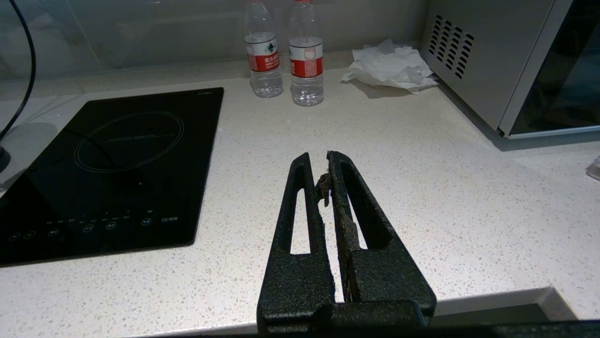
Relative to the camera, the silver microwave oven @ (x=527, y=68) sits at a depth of 41 centimeters.
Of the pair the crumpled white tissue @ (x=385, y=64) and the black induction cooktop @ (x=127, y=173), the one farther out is the crumpled white tissue.
